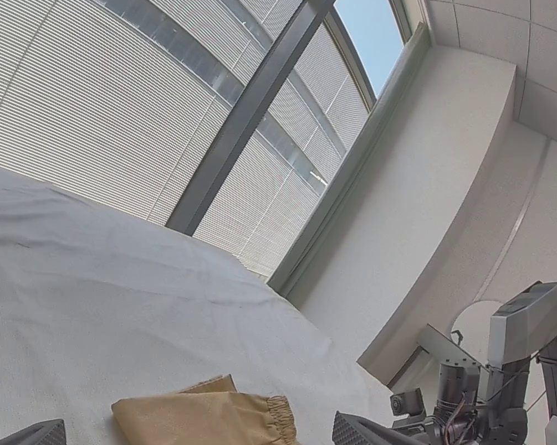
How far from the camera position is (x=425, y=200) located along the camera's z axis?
82.66 inches

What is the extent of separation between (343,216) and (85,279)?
2.052 metres

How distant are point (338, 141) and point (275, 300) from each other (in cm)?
148.9

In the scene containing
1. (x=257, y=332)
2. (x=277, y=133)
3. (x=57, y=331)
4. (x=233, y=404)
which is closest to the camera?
(x=57, y=331)

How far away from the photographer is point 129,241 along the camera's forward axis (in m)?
0.787

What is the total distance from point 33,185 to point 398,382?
2.826m

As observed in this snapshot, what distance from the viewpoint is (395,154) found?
7.456 ft

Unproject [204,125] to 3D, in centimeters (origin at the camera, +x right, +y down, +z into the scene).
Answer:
(-36.2, -51.4, 146.1)

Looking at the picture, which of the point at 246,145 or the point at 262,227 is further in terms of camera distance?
the point at 262,227

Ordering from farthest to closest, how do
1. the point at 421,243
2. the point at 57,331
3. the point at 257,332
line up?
the point at 421,243 → the point at 257,332 → the point at 57,331

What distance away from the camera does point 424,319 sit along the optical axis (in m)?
2.417

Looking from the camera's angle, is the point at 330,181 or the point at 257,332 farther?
the point at 330,181

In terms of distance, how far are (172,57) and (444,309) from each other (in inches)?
105.92

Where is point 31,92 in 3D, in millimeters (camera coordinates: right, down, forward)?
(-832, -528, 761)

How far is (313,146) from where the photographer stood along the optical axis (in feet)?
6.787

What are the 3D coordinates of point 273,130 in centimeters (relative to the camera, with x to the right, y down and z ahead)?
(-1.6, -54.6, 172.9)

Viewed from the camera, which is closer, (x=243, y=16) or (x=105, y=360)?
(x=105, y=360)

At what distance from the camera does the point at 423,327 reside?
237.1cm

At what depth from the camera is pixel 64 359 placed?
23.7 centimetres

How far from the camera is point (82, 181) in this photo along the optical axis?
1.056 metres

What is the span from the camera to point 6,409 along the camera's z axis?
13.6cm

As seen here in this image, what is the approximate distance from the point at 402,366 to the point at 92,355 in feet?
8.585

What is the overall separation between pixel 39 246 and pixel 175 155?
1.057 m
